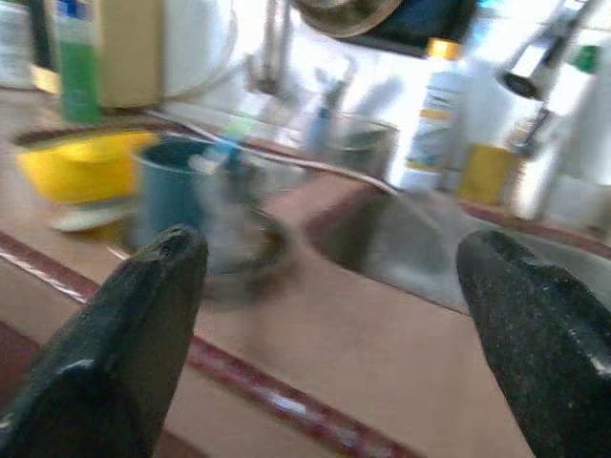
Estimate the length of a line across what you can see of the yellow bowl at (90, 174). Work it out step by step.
True size ≈ 5.2 cm
Endpoints: (84, 136), (95, 200)
Size in pixels = √((95 - 84)² + (200 - 136)²) = 65 px
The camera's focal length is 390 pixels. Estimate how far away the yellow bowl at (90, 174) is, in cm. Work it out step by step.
Depth = focal length × true size / size in pixels = 390 × 5.2 / 65 = 31.2 cm
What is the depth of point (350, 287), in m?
0.325
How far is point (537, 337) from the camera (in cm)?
6.7
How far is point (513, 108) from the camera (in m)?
0.605
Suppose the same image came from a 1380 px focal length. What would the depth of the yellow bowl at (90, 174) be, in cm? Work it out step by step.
Depth = focal length × true size / size in pixels = 1380 × 5.2 / 65 = 110.4 cm
